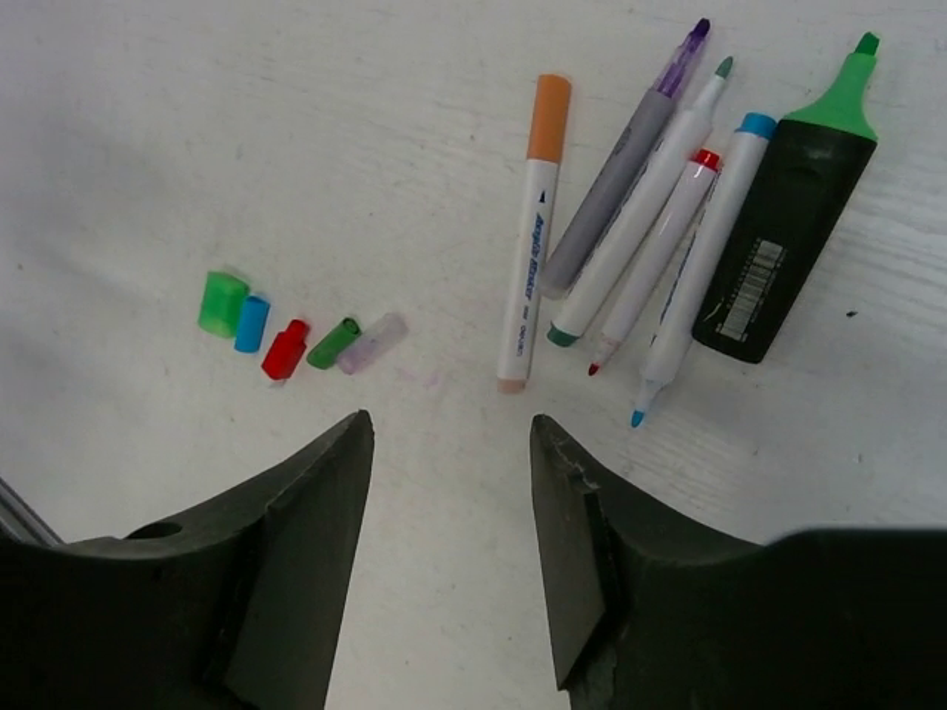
aligned with the purple pen located at column 639, row 136 within 5 centimetres?
nope
How much more forward travel do the fingers need to be level with the white pen located at column 688, row 129 in centimeters? Round it. Leave out the unit.
10
Can you tell how far the bright green cap located at column 225, row 292 is from the camera in centimeters? Round it. Leave out the unit.
32
Align with the orange cap located at column 554, row 89: left or right?
right
Is the white pen located at column 688, row 129 on the gripper's line, within 4 centimetres?
nope
Given the gripper's current pointing direction, how far ahead of the fingertips is the orange cap located at column 554, row 89 in centimeters? Round it. Leave out the unit.
13
With respect to the gripper, is the bright green cap located at column 225, row 292 located on the left or on the right?
left
How far forward along the gripper's axis does the purple pen located at column 639, row 136 sit relative to the gripper's fingertips in centimeters? Round it. Leave out the unit.
11
